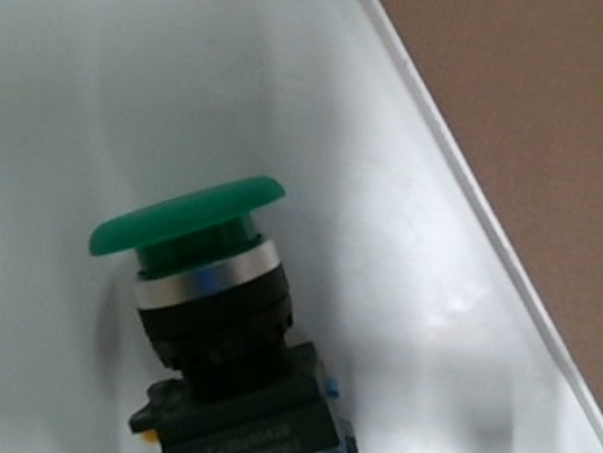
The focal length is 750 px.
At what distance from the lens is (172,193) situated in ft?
0.577

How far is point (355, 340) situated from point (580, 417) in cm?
6.2

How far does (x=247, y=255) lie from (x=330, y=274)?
0.038 meters

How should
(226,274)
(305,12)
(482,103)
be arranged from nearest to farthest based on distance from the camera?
(226,274), (305,12), (482,103)

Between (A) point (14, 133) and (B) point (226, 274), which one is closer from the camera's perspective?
(B) point (226, 274)

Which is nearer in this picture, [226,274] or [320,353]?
[226,274]

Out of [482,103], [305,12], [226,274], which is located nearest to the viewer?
[226,274]

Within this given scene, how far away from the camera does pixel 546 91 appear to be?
240mm

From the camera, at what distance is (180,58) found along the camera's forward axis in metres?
0.174

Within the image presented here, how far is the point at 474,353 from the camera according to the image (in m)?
0.179

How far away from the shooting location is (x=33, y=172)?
6.94 inches

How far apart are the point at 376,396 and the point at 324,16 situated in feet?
0.297

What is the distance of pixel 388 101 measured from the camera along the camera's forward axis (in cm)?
17.4

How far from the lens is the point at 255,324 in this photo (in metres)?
0.144

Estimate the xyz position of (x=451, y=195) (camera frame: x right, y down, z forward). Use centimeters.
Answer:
(3.6, -0.7, 17.6)

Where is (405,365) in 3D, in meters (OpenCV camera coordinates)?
(0.025, 0.034, 0.178)

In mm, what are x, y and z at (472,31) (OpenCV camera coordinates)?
(56, -64, 239)

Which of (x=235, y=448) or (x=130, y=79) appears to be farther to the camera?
(x=130, y=79)

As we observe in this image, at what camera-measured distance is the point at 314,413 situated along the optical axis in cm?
14.2

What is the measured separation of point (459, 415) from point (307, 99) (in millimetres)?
85

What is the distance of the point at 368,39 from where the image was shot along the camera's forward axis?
0.573 ft

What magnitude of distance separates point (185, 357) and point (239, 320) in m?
0.012
